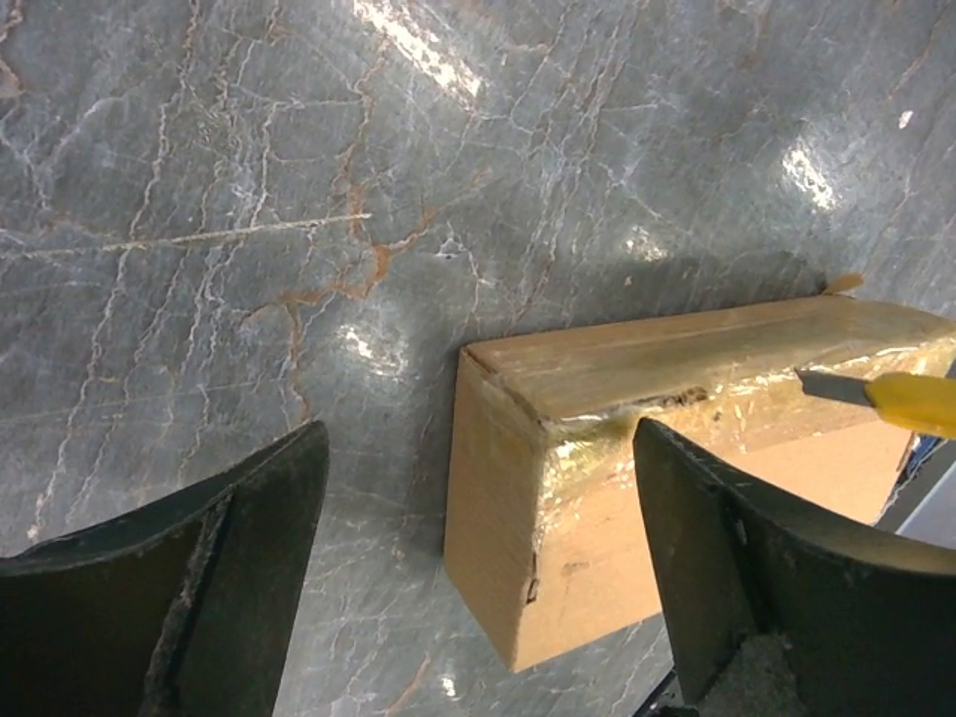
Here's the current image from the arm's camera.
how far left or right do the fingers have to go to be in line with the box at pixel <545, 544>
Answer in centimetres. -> It comes to 2 centimetres right.
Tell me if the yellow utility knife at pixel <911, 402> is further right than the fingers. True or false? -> True.
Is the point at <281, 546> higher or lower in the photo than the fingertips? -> In the photo, the point at <281, 546> appears lower than the fingertips.
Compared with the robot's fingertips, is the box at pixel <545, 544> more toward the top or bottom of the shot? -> The box at pixel <545, 544> is closer to the bottom edge than the robot's fingertips.
